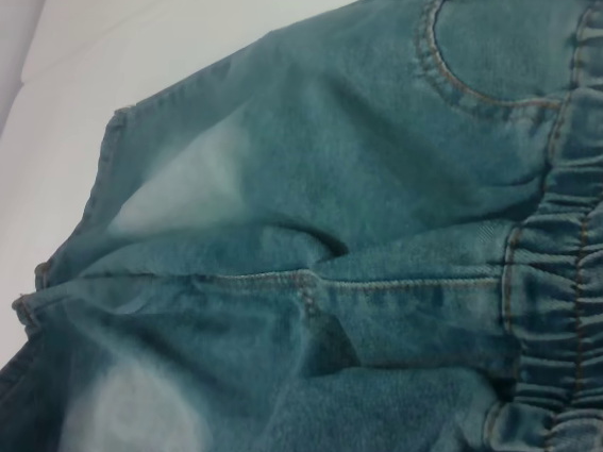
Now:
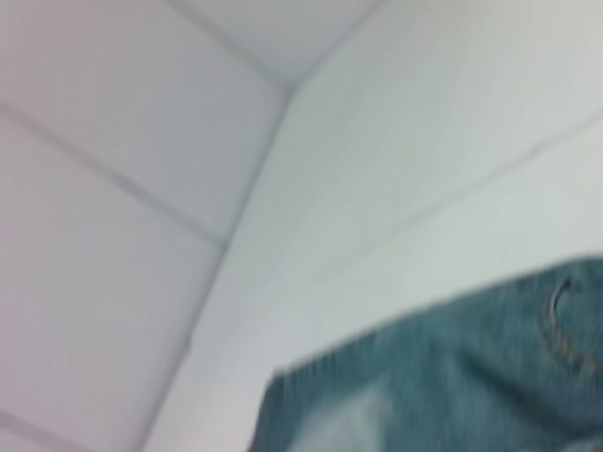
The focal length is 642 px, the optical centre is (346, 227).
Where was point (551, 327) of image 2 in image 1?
[429, 47]
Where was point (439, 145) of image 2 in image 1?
out of view
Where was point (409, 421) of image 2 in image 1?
[267, 156]
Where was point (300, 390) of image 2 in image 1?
[146, 124]
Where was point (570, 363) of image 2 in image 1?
[448, 91]
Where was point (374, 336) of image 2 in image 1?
[228, 62]
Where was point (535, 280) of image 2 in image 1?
out of view
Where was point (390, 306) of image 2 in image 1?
[246, 26]
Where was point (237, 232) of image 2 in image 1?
out of view
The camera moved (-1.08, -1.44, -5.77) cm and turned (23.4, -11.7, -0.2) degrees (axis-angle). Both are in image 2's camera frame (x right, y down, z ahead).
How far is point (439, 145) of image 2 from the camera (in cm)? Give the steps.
Match in image 1: out of view, so can't triangulate
Depth ~ 64.6 cm
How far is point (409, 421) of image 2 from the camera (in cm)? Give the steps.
Match in image 1: (267, 156)
Lens distortion: small
Without the rotation = (267, 156) rotated by (-23.4, 11.7, 0.2) degrees = (400, 425)
Disparity in x = 400 - 409 = -9 px, too small to triangulate
Depth ~ 43.0 cm
